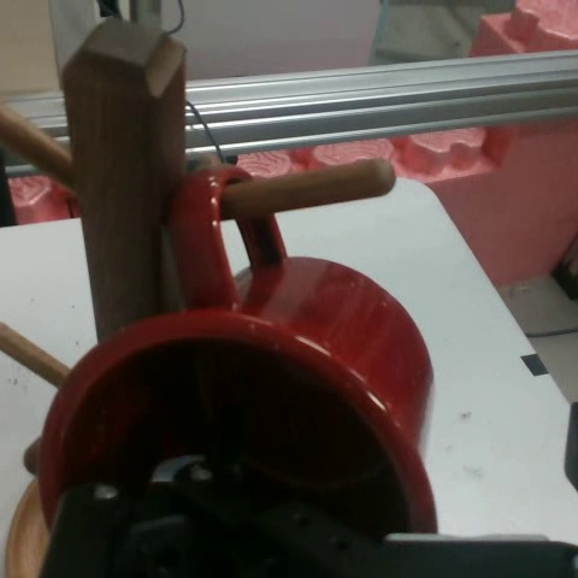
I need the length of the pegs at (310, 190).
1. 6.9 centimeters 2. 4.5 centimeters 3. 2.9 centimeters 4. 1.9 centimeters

2

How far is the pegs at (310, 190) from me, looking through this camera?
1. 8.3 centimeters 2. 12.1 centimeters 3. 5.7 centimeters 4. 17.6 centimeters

4

